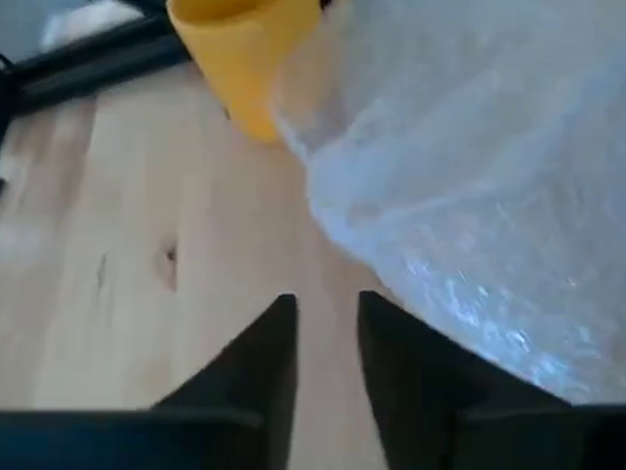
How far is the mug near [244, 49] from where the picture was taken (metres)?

0.25 m or so.

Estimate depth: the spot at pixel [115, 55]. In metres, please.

Roughly 0.40 m.

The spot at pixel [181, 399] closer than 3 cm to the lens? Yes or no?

No.

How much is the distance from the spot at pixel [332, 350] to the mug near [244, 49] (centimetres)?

My estimate is 17 cm.

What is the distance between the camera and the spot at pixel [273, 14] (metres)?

I'd say 0.24 m.

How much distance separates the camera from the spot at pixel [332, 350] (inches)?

9 in or so.

